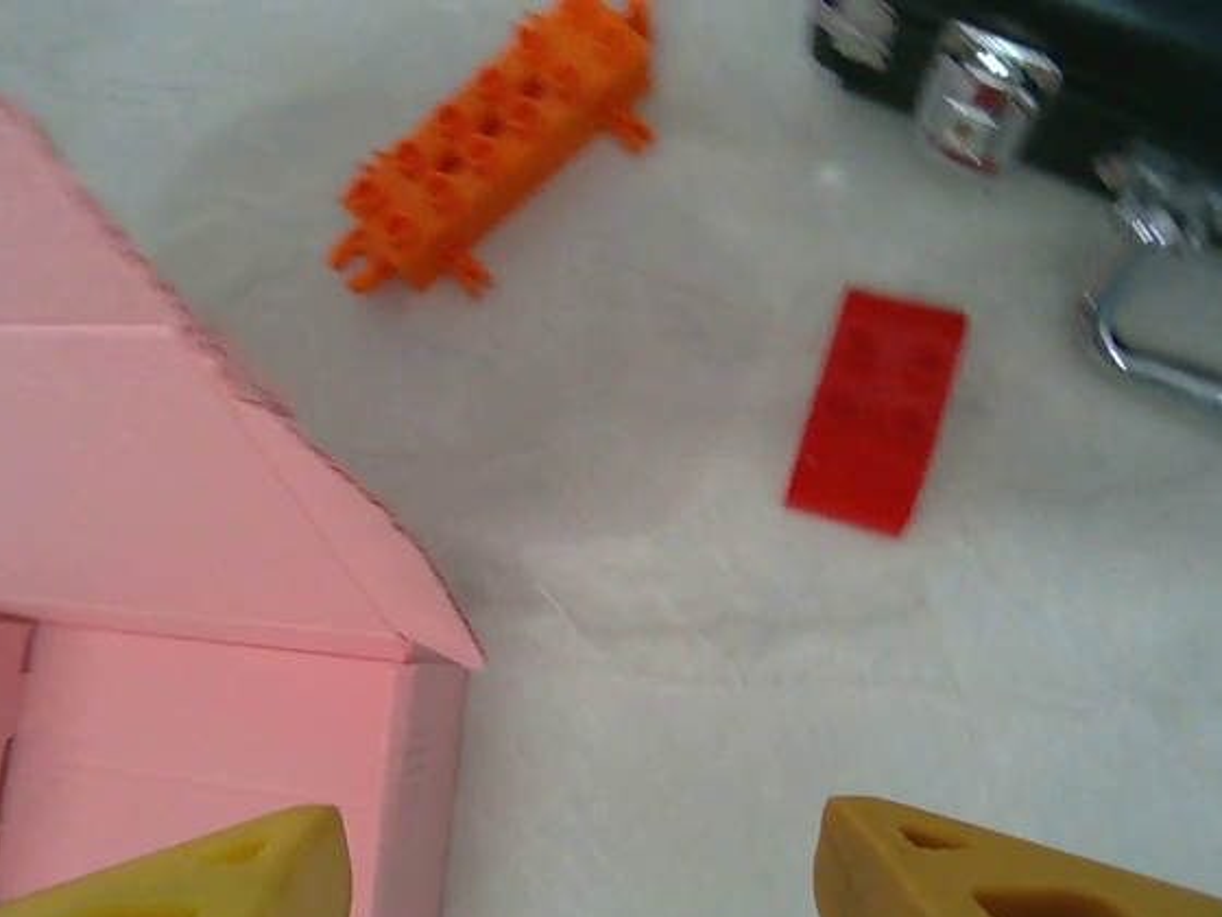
(1) If the image is turned a quarter turn clockwise, does the orange toy brick at x=572, y=70 end up higher or lower than the small red block at x=893, y=354?
Solution: higher
(2) Suppose a tracker confused the two and placed the small red block at x=893, y=354 at the orange toy brick at x=572, y=70's location. In the image, is its error toward the left or right?
Solution: left
(3) The paper box at x=156, y=507 would end up on which side, left or right, if the picture were turned through 180°?
Solution: right
(4) If the items were numbered upward starting from the bottom of the picture, which of the orange toy brick at x=572, y=70 or the small red block at x=893, y=354 gets the smaller number?
Solution: the small red block
